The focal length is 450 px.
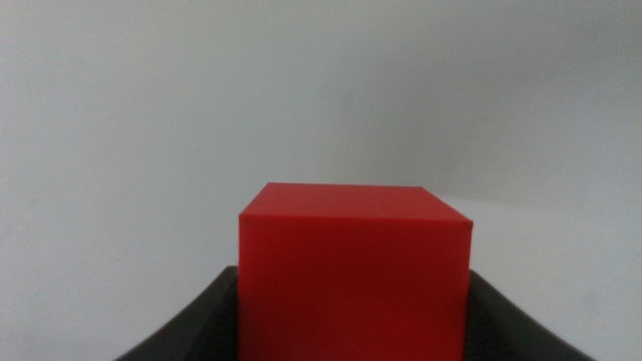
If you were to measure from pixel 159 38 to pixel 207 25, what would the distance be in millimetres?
20

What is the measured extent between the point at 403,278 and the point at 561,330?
0.451ft

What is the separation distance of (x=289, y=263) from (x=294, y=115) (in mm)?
105

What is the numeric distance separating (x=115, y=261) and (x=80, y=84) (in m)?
0.076

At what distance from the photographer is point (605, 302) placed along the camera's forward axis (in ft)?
0.635

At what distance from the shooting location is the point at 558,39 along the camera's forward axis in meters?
0.187

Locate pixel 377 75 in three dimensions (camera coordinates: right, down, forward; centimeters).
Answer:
(2.6, -4.5, 18.9)

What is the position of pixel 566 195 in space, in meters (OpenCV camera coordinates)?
(0.106, 0.005, 0.191)

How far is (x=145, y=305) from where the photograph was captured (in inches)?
7.75

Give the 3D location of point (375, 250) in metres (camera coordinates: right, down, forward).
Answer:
(0.013, 0.014, 0.096)

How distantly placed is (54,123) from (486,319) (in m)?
0.184

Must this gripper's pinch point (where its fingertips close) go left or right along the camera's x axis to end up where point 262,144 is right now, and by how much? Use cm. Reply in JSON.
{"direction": "left", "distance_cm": 2.9}

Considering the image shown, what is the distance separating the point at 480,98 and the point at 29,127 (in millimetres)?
191

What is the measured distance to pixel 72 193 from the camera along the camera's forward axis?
7.65 inches

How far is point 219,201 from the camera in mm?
194

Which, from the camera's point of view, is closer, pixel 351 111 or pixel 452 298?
pixel 452 298

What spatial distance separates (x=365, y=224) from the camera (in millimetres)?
96

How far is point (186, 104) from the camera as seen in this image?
19.1 cm

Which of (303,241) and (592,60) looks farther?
(592,60)

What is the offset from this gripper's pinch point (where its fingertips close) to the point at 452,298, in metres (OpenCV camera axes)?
(0.023, -0.007, -0.020)

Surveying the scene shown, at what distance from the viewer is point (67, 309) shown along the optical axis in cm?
19.7

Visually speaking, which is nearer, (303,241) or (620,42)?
(303,241)

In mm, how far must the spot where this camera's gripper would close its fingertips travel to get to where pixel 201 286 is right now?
96

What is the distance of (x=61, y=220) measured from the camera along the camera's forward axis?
195 millimetres

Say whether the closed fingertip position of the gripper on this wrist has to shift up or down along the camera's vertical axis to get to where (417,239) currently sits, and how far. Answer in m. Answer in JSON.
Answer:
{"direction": "up", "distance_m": 0.020}
